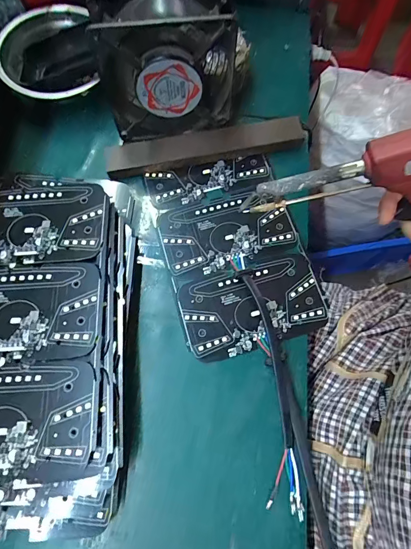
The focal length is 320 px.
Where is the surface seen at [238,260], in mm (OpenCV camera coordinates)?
(33, -13, 317)

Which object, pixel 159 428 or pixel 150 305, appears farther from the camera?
pixel 150 305

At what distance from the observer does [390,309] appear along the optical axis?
16.00 inches

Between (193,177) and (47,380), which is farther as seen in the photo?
(193,177)

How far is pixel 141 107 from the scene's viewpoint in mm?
318

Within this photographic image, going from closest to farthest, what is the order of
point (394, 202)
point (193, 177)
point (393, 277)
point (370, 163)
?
1. point (370, 163)
2. point (394, 202)
3. point (193, 177)
4. point (393, 277)

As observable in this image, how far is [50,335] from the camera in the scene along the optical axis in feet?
0.831

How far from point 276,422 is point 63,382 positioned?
17.3cm

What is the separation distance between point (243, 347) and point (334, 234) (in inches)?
28.34

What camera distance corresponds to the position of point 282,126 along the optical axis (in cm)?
34.2

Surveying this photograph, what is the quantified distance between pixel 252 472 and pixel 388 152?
0.862ft

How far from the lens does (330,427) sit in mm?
314

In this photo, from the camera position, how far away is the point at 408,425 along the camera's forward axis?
20.3 cm

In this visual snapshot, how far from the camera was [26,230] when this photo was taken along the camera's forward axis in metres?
0.284

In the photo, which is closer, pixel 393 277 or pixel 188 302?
pixel 188 302

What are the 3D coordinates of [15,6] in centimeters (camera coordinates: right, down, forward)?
(-21.0, -29.5, 35.8)

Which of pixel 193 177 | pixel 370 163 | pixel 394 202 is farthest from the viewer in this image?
pixel 193 177

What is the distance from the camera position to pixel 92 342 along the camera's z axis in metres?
0.252

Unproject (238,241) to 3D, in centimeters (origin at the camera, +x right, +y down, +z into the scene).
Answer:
(3.3, -3.3, 32.3)

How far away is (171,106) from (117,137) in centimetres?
7.5

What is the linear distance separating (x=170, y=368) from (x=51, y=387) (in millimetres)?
95

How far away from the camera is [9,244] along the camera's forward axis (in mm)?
279

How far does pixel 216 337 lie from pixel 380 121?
66.6 cm
